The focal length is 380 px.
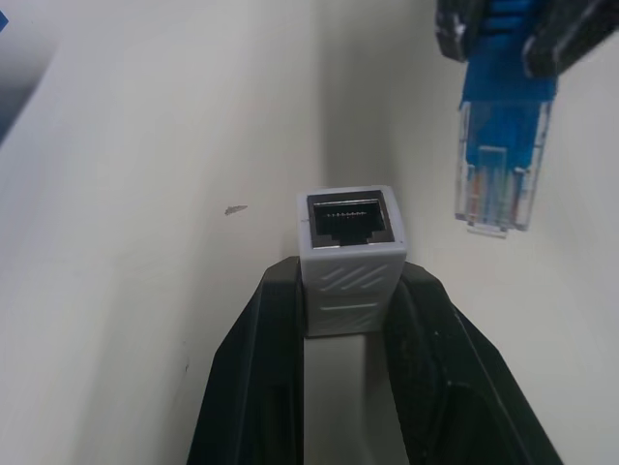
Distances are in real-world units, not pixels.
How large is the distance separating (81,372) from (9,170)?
3.53 inches

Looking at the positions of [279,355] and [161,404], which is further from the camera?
[161,404]

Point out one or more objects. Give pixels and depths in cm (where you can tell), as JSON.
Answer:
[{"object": "clear plug", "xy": [493, 190]}, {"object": "white coupler", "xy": [350, 246], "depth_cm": 7.4}]

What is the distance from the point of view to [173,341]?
0.10 metres

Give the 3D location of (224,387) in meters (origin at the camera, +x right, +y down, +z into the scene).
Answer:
(-0.013, 0.024, 0.060)

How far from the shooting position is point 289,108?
0.483 feet

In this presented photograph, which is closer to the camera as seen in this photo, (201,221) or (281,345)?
(281,345)

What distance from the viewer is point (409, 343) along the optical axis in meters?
0.07

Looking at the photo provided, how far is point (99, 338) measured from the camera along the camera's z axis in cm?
9.8

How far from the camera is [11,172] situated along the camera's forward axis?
0.450 ft

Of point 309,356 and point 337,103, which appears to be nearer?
point 309,356

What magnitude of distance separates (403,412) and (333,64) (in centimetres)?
13.7

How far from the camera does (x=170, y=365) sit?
0.09 m

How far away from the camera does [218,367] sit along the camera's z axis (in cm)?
6.3

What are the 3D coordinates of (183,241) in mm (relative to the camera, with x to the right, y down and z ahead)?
(-37, 2, 113)

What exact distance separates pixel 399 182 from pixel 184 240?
0.228 feet

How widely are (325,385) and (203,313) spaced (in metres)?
0.04

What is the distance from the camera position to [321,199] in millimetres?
82
